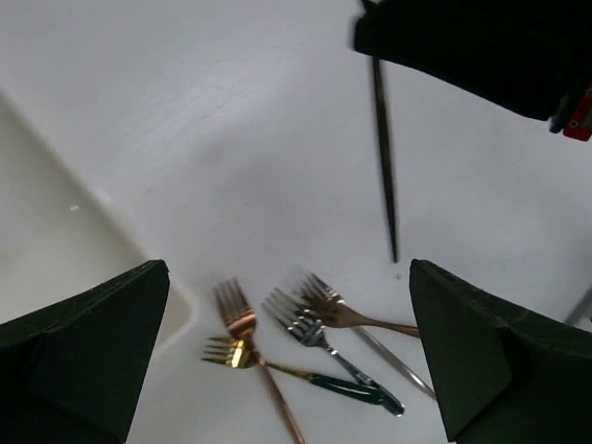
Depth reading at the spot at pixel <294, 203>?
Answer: 37.8 centimeters.
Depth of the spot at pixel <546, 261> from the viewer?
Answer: 48.7 centimeters.
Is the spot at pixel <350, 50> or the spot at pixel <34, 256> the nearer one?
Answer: The spot at pixel <34, 256>.
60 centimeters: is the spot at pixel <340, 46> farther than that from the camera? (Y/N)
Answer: N.
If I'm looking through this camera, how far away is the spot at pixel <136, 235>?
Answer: 33.1 centimeters.
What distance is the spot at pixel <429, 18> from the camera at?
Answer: 14.0 centimeters.
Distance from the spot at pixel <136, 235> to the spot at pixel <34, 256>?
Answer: 7.2 centimeters.
